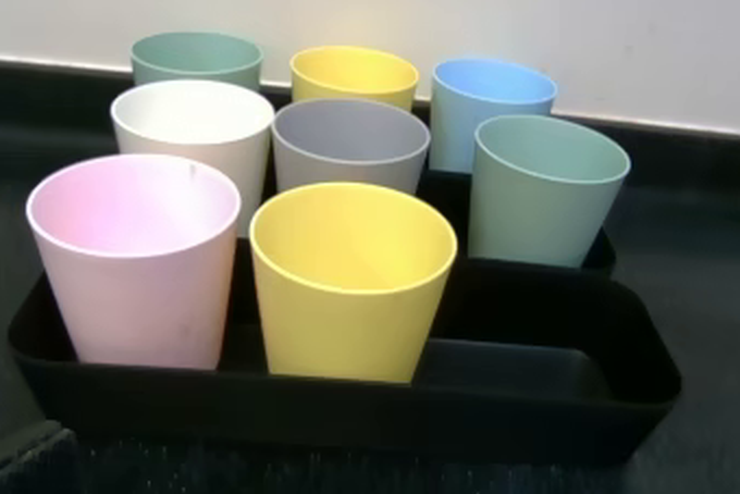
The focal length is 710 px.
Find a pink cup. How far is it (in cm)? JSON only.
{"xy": [129, 212], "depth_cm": 28.3}
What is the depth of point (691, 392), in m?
0.333
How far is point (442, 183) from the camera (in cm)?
39.2
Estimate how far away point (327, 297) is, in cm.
23.1
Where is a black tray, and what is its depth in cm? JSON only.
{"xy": [488, 416], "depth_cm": 26.1}
